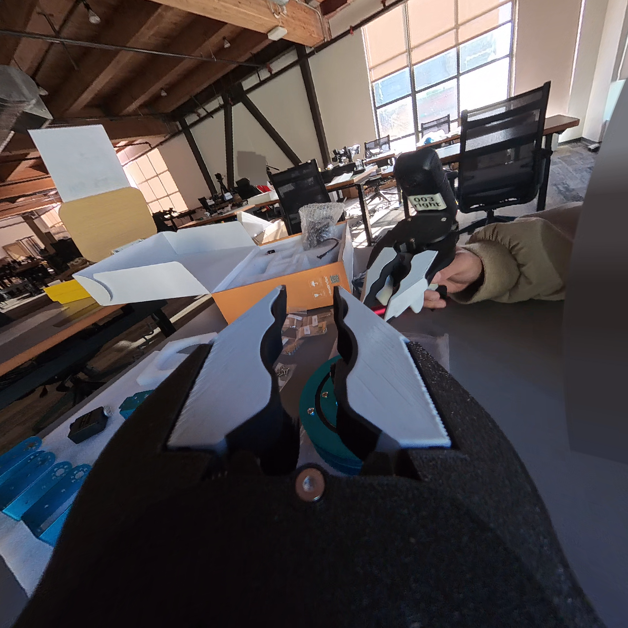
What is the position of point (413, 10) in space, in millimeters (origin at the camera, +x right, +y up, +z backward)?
(1694, 5148, -4466)

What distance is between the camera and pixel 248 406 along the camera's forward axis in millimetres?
71

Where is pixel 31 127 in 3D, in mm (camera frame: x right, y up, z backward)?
(-3774, 2495, -3516)

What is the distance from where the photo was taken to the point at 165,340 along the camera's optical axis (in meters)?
0.639

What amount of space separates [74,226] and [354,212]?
4.023 meters

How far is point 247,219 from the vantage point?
10.082ft

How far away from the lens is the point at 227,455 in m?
0.063

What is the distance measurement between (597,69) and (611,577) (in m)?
6.379

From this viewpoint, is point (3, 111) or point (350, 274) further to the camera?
point (3, 111)

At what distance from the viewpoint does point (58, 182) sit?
36.35 inches

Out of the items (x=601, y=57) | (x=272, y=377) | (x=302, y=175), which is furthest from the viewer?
(x=601, y=57)

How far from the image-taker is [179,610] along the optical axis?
0.038m

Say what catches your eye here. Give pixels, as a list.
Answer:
- open orange box (269, 285)

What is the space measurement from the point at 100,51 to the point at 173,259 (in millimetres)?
5786

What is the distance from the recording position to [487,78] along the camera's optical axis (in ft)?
14.805

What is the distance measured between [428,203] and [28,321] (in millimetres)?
1760

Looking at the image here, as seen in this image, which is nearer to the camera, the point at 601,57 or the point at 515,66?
the point at 601,57

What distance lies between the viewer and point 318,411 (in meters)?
0.233
